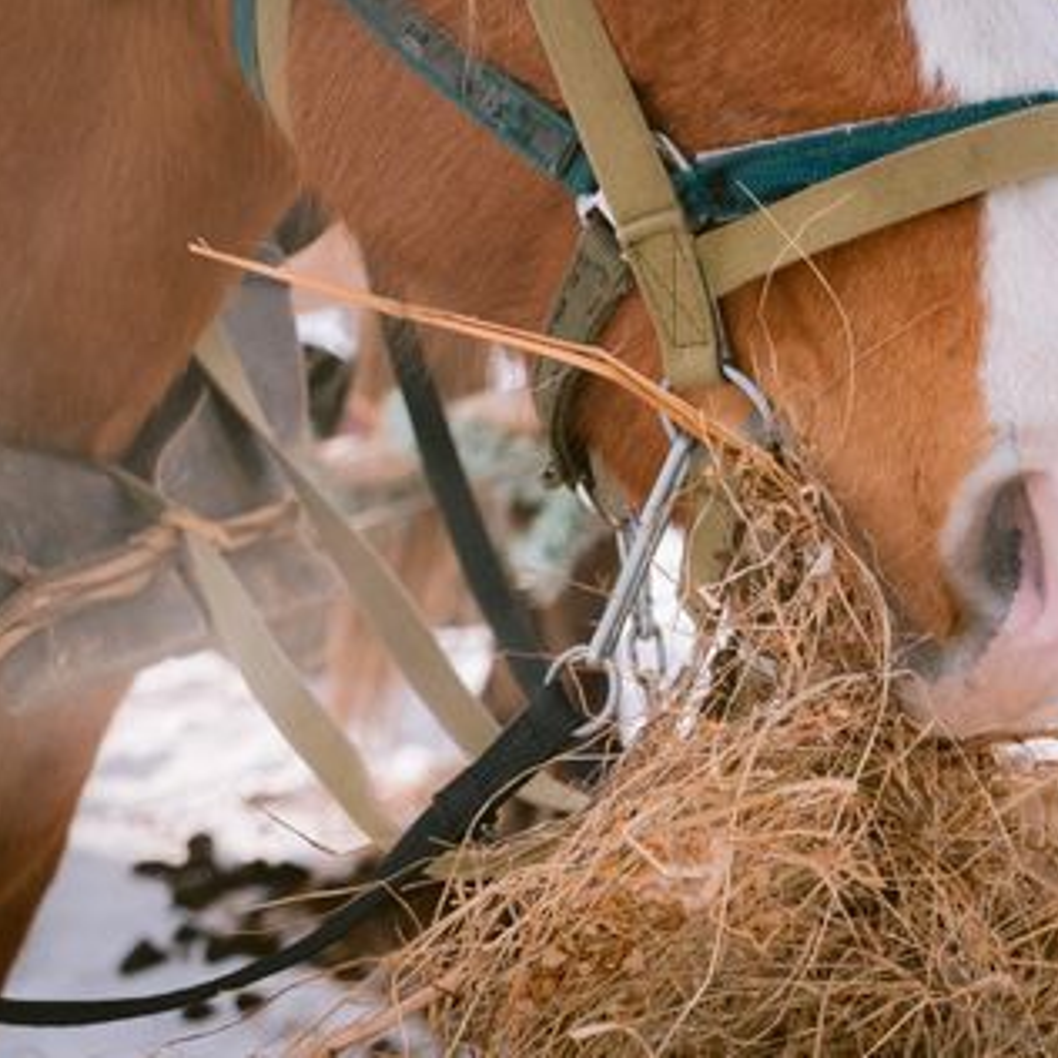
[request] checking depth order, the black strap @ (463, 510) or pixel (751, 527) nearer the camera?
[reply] Pixel (751, 527).
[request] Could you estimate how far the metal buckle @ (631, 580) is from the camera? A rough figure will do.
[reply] 4 feet.
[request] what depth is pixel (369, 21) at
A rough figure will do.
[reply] 4 feet.
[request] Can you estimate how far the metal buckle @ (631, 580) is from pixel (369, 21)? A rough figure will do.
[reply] 1 foot.
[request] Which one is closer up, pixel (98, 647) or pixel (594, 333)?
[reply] Pixel (594, 333).
